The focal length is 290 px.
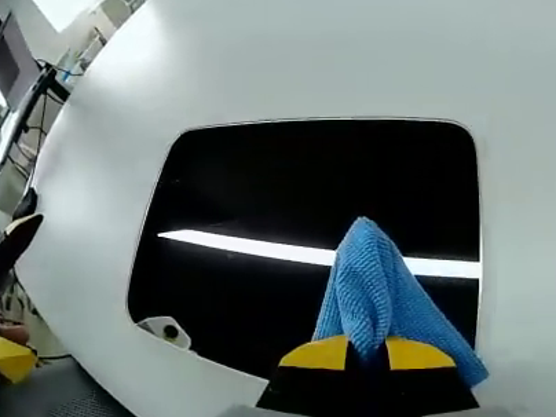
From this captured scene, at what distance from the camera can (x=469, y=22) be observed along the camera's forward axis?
173mm

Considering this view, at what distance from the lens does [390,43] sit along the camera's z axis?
0.631 feet

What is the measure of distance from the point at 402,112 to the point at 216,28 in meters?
0.284

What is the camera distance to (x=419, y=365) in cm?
7.3

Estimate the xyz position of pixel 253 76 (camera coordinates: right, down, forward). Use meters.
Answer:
(-0.026, -0.113, 0.234)

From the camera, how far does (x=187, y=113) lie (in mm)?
250

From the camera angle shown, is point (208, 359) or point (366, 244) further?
point (208, 359)

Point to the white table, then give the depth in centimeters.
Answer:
(445, 24), 18.2 centimeters

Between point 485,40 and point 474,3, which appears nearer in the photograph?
point 485,40

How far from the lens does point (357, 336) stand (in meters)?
0.091

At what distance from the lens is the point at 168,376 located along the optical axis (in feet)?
0.528

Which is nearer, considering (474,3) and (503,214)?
(503,214)

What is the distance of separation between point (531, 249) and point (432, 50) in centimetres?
16.4

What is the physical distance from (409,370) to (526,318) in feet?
0.262

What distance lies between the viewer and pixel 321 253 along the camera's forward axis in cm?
14.5

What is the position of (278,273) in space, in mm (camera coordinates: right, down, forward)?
(0, 34, 151)

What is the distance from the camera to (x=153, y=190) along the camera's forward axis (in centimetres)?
22.3

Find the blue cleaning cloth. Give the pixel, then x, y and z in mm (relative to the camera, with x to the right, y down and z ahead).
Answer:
[383, 297], at (37, 33, 96)

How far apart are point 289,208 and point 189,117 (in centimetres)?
14.7

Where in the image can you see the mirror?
(307,231)
